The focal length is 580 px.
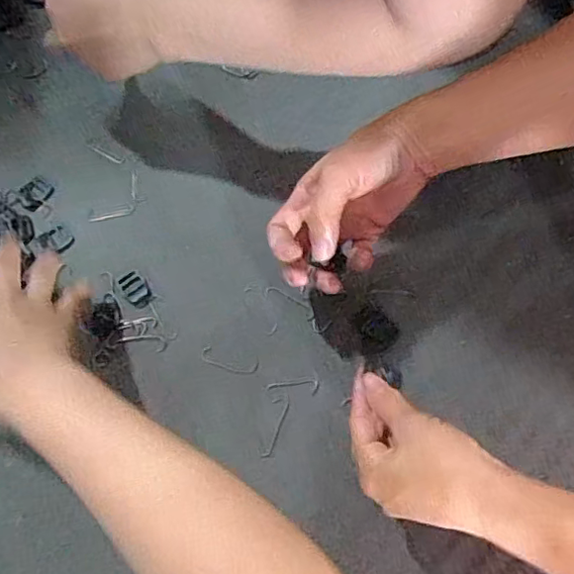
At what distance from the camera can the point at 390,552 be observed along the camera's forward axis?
0.417m

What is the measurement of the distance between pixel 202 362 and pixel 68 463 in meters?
0.165

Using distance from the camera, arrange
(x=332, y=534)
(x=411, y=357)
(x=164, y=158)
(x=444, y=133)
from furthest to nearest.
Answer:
(x=164, y=158) > (x=411, y=357) > (x=332, y=534) > (x=444, y=133)

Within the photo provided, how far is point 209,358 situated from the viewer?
17.98 inches

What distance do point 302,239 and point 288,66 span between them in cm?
11.4

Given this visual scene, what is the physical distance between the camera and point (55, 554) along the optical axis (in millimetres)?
413

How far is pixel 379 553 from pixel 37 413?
0.846 feet

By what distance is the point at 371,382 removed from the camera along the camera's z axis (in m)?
0.384

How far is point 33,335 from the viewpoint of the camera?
368 millimetres

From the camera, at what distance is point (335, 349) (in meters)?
0.459

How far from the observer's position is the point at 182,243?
0.487 meters

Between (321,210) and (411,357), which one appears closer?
(321,210)

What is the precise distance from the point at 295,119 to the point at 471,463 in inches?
12.91

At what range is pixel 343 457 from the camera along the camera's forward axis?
17.18 inches

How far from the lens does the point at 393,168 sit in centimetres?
37.2

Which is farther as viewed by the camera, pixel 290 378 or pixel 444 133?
pixel 290 378

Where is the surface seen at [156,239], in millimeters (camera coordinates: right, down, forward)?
(-109, -39, 486)

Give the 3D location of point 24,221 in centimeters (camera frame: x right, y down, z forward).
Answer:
(-22.2, -5.6, 49.0)

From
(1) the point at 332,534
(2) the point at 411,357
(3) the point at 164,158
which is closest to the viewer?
(1) the point at 332,534

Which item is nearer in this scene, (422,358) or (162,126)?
(422,358)

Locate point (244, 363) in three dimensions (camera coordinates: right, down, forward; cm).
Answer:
(-3.3, 6.0, 45.5)

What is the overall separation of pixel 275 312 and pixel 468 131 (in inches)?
7.94

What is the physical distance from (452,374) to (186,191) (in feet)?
0.890
